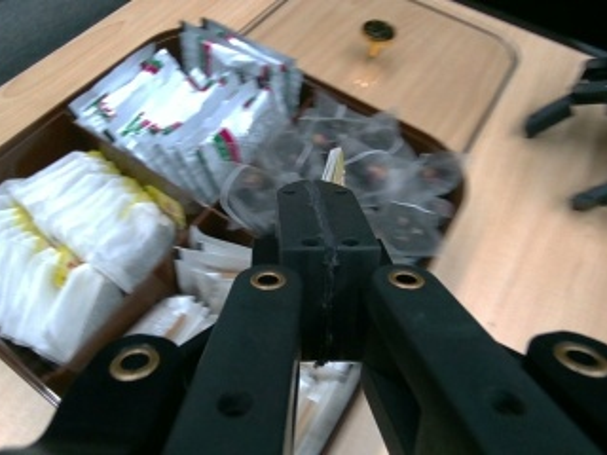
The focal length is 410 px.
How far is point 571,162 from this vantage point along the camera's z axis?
37.0cm

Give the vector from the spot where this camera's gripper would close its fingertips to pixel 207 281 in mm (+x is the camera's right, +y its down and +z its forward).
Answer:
(-57, 22, 113)

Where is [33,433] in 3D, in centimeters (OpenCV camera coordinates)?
(-15.3, 11.6, 22.3)

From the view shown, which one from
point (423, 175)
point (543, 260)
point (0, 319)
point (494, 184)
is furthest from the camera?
point (494, 184)

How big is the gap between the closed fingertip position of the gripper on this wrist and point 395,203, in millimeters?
141

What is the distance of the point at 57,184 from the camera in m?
0.26

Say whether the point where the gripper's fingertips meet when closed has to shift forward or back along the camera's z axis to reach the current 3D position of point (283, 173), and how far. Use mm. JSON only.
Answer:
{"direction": "forward", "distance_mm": 142}

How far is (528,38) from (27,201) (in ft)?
1.64

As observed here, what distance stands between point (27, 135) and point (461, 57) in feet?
1.30

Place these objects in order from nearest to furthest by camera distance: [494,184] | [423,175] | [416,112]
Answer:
[423,175]
[494,184]
[416,112]

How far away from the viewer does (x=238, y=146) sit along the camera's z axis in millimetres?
263

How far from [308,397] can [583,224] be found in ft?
0.89

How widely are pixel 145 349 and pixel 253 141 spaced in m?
0.22

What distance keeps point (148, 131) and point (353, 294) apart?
0.734 feet

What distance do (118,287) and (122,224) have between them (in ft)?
0.13

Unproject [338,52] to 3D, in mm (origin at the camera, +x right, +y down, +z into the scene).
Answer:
(34, -175, 413)

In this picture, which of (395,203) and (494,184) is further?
(494,184)

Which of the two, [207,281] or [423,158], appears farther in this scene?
[423,158]

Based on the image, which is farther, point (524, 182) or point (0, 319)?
point (524, 182)

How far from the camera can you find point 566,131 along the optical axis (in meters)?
0.39

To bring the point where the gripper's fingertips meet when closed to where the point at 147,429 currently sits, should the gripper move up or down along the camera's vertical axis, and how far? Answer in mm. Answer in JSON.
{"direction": "down", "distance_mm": 17}

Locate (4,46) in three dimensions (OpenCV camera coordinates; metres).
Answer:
(-1.036, -0.629, 1.364)

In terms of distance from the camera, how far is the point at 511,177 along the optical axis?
1.160ft

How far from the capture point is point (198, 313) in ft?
0.72

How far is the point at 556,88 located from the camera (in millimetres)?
418

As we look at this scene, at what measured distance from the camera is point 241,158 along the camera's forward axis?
269 millimetres

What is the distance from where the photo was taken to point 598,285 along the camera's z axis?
309 millimetres
